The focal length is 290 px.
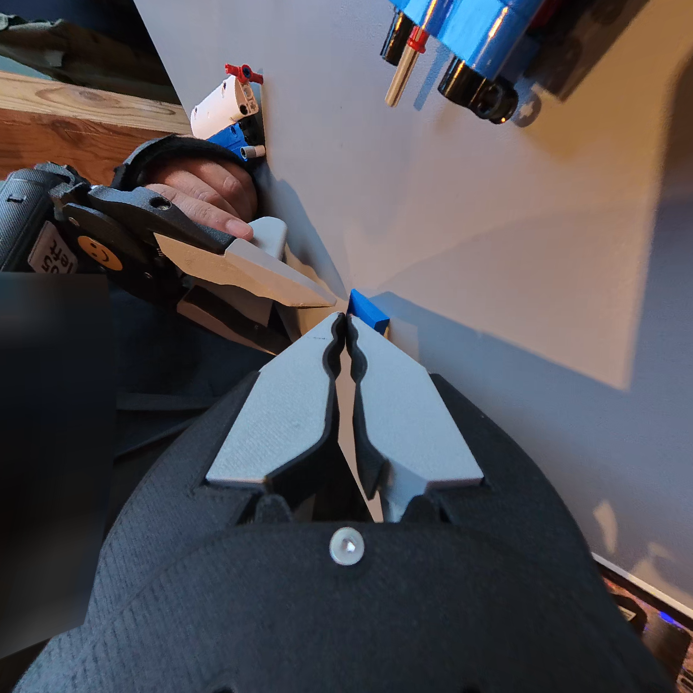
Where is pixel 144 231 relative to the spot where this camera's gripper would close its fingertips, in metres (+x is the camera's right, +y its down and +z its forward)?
(-0.106, -0.047, 0.001)

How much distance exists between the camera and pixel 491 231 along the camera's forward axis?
0.102m

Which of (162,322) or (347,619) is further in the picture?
(162,322)

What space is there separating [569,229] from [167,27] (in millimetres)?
486

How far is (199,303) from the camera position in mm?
205

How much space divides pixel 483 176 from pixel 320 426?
0.099 meters

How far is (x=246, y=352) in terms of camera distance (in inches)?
12.97

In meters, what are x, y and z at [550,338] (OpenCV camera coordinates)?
(0.067, -0.003, 0.095)

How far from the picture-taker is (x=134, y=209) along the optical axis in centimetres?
14.3

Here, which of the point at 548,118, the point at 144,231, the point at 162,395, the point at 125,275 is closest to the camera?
the point at 548,118

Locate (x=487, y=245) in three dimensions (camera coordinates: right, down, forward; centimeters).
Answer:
(5.0, -3.6, 10.4)

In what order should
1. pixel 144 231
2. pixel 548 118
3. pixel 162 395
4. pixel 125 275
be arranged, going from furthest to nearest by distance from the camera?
pixel 162 395 → pixel 125 275 → pixel 144 231 → pixel 548 118

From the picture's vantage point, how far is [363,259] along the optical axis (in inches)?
6.26

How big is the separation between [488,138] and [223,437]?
0.401ft

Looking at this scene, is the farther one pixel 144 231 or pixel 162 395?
pixel 162 395

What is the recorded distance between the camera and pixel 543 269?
92mm

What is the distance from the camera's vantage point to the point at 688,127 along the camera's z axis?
63 mm

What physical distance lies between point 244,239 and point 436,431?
0.154 meters

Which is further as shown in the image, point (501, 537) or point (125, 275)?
point (125, 275)

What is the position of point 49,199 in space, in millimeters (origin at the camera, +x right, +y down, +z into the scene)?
(-163, -81, 160)

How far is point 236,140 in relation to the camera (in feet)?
0.719

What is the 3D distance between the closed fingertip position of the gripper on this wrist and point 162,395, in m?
0.235

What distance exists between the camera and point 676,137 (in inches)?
2.56

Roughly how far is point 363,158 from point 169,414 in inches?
11.11

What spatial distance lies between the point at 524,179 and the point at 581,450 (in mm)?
89

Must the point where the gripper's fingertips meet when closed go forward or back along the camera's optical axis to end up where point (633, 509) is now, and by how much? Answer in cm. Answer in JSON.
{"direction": "back", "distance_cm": 6.5}

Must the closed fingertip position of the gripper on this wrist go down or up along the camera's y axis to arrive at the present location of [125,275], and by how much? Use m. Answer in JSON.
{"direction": "up", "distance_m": 0.032}
